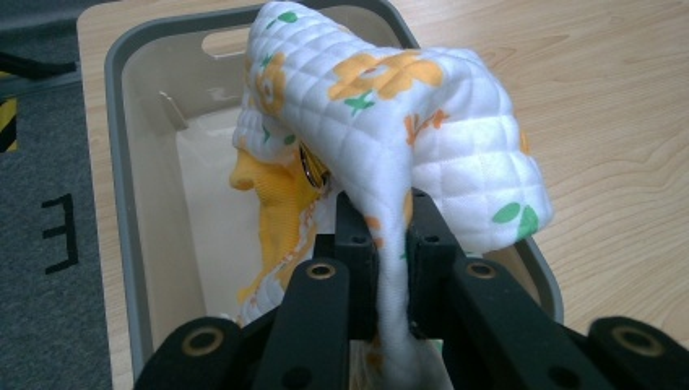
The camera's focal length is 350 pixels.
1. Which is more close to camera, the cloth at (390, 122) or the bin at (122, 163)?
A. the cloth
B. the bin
A. the cloth
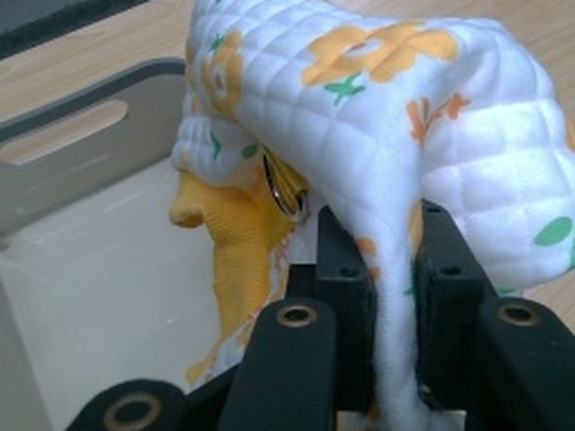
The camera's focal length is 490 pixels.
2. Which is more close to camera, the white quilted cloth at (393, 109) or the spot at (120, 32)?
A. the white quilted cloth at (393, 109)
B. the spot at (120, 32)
A. the white quilted cloth at (393, 109)
